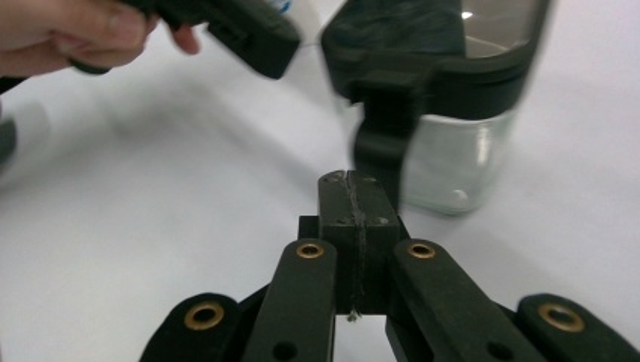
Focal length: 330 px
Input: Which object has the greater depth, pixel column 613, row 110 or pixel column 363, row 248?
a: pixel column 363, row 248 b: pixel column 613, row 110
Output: b
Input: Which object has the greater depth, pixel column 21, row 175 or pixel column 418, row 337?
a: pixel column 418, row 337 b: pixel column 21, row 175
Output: b
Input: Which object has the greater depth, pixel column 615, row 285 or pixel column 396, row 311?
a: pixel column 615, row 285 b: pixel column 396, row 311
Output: a
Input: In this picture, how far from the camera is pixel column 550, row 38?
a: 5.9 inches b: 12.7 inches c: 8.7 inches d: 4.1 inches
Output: c
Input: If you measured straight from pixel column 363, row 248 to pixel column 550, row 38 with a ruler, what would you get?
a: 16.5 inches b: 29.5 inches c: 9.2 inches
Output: c
